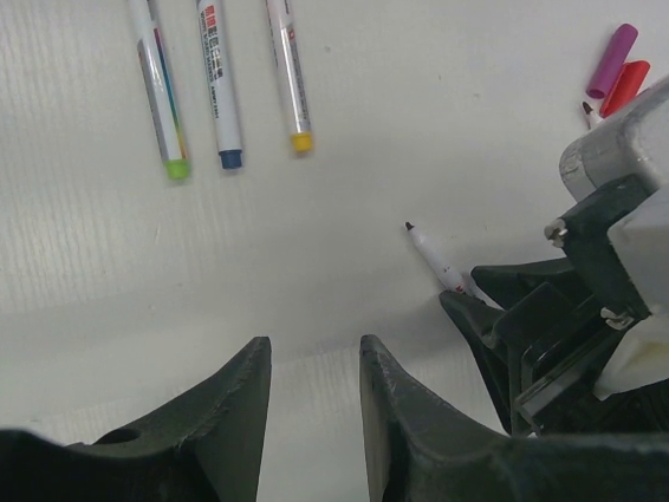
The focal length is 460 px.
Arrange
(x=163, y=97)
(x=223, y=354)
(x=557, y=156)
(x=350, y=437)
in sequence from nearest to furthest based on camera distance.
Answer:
(x=163, y=97), (x=223, y=354), (x=350, y=437), (x=557, y=156)

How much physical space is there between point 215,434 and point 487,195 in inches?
8.43

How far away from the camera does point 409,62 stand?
0.23m

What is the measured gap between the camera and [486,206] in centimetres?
25.3

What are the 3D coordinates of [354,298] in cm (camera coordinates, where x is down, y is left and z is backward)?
(2.4, -1.0, -23.6)

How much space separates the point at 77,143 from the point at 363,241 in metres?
0.14

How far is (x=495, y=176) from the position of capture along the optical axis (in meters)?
0.25

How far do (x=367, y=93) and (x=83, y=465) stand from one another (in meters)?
0.22

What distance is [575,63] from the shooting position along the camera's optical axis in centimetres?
26.2

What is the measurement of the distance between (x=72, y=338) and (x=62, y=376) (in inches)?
0.69

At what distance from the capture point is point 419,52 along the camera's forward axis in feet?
0.77

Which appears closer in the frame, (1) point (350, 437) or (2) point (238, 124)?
(2) point (238, 124)

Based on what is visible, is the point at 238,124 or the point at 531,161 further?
the point at 531,161

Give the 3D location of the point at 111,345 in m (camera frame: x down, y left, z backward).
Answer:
(0.042, 0.100, -0.205)

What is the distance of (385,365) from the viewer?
0.369 ft

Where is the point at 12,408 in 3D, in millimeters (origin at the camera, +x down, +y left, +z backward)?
(68, 139, -196)

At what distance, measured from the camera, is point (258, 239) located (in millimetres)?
220

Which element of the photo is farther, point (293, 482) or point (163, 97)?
point (293, 482)

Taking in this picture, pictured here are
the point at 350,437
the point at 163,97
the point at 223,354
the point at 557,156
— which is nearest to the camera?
the point at 163,97

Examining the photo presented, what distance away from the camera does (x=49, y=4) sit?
190 mm

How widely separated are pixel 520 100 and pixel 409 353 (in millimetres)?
152

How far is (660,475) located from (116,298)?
210 millimetres

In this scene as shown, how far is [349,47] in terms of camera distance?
8.88 inches
